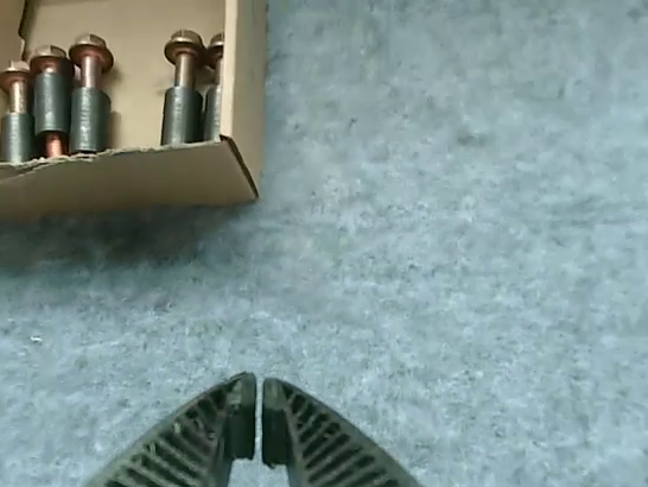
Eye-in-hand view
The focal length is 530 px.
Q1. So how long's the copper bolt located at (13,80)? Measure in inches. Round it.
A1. 1

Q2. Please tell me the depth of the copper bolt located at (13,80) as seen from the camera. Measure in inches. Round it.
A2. 10

